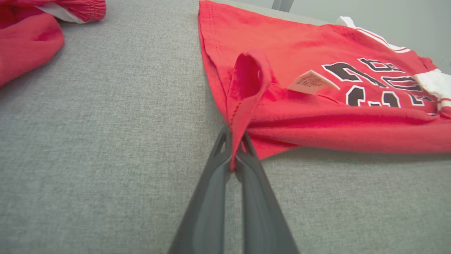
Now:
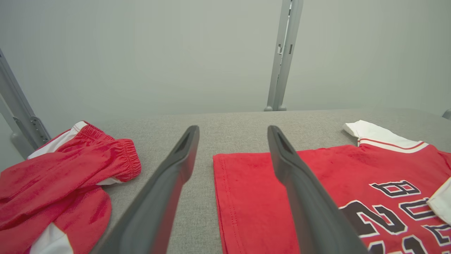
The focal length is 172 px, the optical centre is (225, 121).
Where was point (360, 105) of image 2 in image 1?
hidden
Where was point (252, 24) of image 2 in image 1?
out of view
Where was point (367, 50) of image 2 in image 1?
out of view
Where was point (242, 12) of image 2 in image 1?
out of view
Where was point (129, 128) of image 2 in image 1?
out of view
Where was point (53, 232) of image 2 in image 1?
out of view
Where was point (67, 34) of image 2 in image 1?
out of view
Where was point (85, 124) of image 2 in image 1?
out of view
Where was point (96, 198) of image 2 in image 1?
[40, 20]
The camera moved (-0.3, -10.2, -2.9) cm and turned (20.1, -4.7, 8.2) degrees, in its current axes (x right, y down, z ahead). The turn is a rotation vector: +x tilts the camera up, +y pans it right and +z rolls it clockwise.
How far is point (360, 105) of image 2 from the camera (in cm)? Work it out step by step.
Same point in image 1: hidden, so can't triangulate
Estimated depth: about 82.8 cm
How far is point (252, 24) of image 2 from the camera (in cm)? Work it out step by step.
Same point in image 1: out of view, so can't triangulate
Estimated depth: about 60.2 cm
